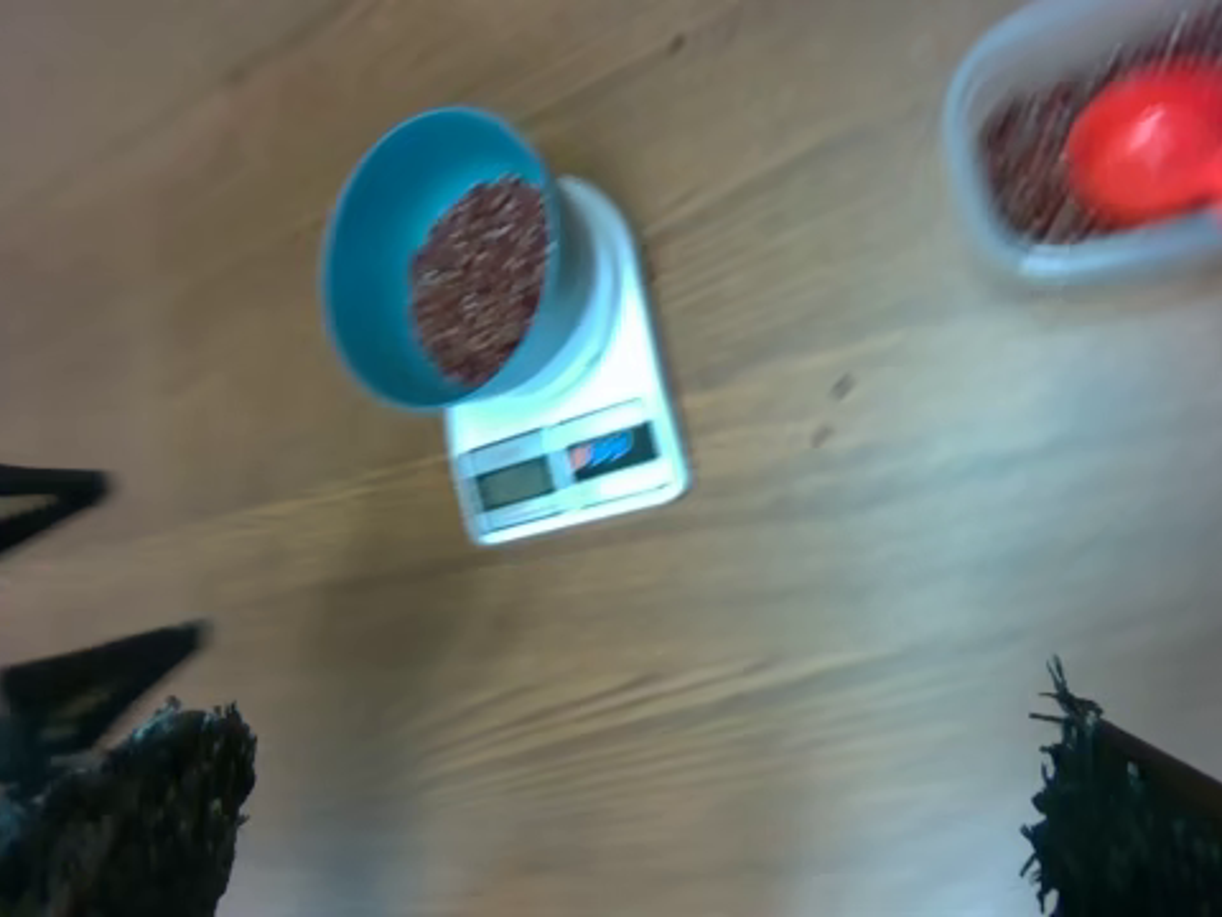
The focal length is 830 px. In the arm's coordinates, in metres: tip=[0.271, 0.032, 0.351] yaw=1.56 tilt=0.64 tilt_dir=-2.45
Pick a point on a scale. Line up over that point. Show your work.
Scale: at (563, 447)
Spot straight below the gripper: (962, 553)
Error right in the picture ≈ -0.228 m
Error up in the picture ≈ 0.057 m
Picture right, in the arm's axes = (cos(yaw), sin(yaw)) = (cos(1.56), sin(1.56)) = (0.011, 1.000)
Picture up, in the arm's axes = (-sin(yaw), cos(yaw)) = (-1.000, 0.011)
Move = error right * picture right + error up * picture up = -0.228 * (0.011, 1.000) + 0.057 * (-1.000, 0.011) = (-0.060, -0.227) m
Target = tip + move = (0.271, 0.032) + (-0.060, -0.227) = (0.211, -0.195) m
Length of the move = sqrt((-0.060)^2 + (-0.227)^2) = 0.235 m
Lined up before the move (within 0.02 m)? 0.235 >= 0.02, so no
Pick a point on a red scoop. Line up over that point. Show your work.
Red scoop: at (1157, 166)
Spot straight below the gripper: (962, 553)
Error right in the picture ≈ 0.083 m
Error up in the picture ≈ 0.165 m
Picture right, in the arm's axes = (cos(yaw), sin(yaw)) = (cos(1.56), sin(1.56)) = (0.011, 1.000)
Picture up, in the arm's axes = (-sin(yaw), cos(yaw)) = (-1.000, 0.011)
Move = error right * picture right + error up * picture up = 0.083 * (0.011, 1.000) + 0.165 * (-1.000, 0.011) = (-0.164, 0.085) m
Target = tip + move = (0.271, 0.032) + (-0.164, 0.085) = (0.107, 0.117) m
Length of the move = sqrt((-0.164)^2 + 0.085^2) = 0.185 m
Lined up before the move (within 0.02 m)? 0.185 >= 0.02, so no
